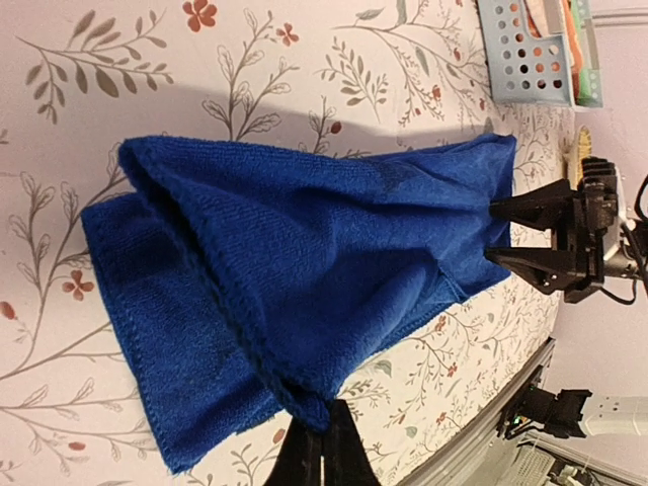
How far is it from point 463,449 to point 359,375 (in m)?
0.318

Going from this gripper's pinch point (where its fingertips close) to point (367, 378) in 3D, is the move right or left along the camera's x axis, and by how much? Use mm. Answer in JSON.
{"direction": "right", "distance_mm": 32}

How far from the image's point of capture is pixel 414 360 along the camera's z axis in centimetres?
26.2

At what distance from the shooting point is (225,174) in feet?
0.414

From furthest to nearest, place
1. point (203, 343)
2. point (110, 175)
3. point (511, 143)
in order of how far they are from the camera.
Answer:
point (511, 143), point (203, 343), point (110, 175)

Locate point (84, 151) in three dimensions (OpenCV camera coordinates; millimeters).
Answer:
(-89, -33, 106)

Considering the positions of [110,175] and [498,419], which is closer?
[110,175]

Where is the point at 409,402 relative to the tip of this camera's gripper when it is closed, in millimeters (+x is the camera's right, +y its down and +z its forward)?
(77, 91, 176)

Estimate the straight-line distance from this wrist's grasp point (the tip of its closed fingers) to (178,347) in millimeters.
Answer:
76

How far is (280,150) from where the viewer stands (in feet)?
0.467

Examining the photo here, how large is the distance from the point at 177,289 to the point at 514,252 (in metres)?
0.254

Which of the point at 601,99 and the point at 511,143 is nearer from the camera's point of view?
the point at 511,143

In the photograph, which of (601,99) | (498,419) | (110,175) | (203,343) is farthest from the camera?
(498,419)

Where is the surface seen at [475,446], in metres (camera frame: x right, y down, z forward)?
(0.238, 0.320, 0.429)

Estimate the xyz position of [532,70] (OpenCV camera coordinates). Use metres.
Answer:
(0.184, -0.146, 0.238)

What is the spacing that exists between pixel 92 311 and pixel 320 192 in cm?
11.3

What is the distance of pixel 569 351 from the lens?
642mm

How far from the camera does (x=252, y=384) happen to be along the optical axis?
0.161 m

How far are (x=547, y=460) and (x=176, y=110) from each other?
105.3 cm

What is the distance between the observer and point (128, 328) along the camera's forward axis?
4.81 inches

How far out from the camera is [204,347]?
144 millimetres

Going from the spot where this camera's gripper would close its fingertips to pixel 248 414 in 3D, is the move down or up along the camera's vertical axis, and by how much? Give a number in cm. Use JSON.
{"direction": "down", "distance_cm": 3.8}

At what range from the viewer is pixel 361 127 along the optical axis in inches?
7.45

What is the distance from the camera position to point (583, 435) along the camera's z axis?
40.4cm

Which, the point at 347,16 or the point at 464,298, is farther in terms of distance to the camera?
the point at 464,298

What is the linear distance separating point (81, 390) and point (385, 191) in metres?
0.177
